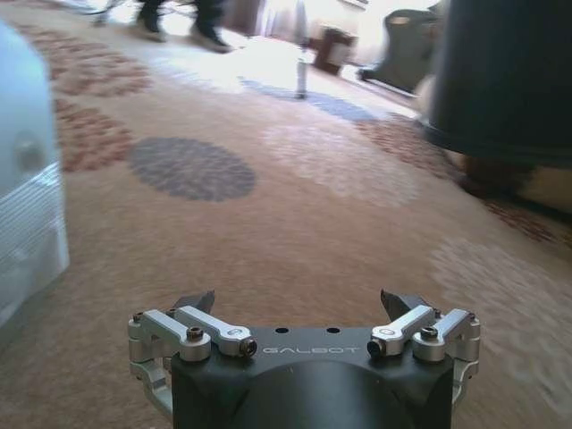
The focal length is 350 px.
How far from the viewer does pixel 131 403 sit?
0.335 metres

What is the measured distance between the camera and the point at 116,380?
347mm

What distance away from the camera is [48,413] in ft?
1.006
